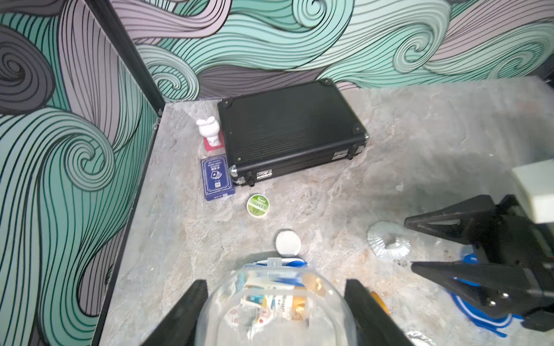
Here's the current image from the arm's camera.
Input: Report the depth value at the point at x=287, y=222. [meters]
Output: I'd estimate 0.382 meters.
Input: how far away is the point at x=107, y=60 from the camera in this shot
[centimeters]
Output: Roughly 41.5 centimeters.
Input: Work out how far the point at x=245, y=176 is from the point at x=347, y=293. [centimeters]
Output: It comes to 31.9 centimeters.
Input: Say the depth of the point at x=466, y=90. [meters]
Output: Roughly 0.561 meters.
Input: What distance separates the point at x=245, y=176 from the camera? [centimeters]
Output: 38.7 centimeters.
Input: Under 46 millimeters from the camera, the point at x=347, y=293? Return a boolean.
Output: false
